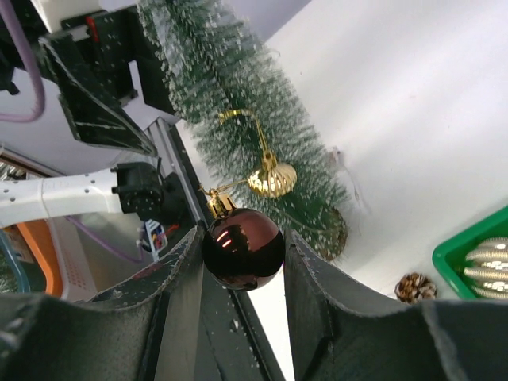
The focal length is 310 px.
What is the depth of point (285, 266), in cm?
12.8
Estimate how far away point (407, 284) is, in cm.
35.0
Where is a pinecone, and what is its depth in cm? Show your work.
Position in the image: (415, 287)
Opposite edges: (395, 292), (432, 283)
Span in the image = sqrt((432 - 395)**2 + (292 - 283)**2) = 38 px
True span ~ 4.0 cm
Distance from the camera = focal length * true span / span in the image = 310 * 4.0 / 38 = 32.6 cm
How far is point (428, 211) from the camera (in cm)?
39.8
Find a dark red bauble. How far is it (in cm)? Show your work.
Position in the image: (244, 249)
Opposite edges: (214, 220), (272, 278)
Span in the image = sqrt((272 - 214)**2 + (278 - 220)**2) = 82 px
True span ~ 3.5 cm
Distance from the camera = focal length * true span / span in the image = 310 * 3.5 / 82 = 13.2 cm
